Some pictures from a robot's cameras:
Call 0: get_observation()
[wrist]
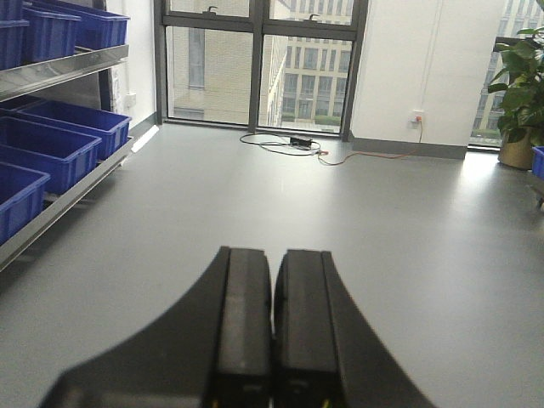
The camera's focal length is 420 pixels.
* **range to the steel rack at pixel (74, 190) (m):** 1.9
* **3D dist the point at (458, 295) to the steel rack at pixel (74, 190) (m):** 1.7
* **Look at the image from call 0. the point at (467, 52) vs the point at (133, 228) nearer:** point at (133, 228)
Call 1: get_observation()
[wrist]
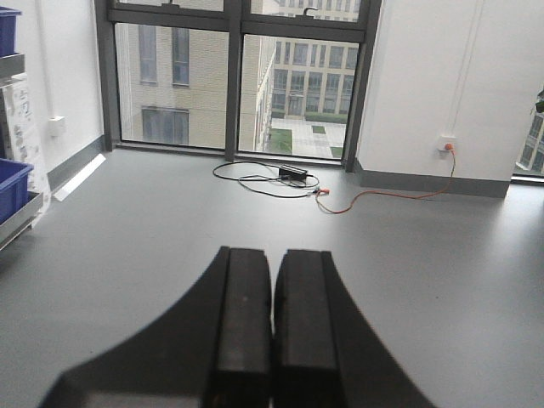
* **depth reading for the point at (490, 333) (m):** 1.5
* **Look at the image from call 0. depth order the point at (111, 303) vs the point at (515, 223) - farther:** point at (515, 223)
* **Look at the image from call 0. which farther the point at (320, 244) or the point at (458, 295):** point at (320, 244)
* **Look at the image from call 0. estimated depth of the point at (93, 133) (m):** 2.2
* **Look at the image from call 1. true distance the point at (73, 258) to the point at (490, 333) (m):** 1.6
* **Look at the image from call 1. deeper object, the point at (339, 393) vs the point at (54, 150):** point at (54, 150)
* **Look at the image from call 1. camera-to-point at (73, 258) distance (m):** 1.7
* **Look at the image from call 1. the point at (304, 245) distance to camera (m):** 1.9
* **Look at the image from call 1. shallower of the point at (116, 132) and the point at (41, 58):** point at (41, 58)
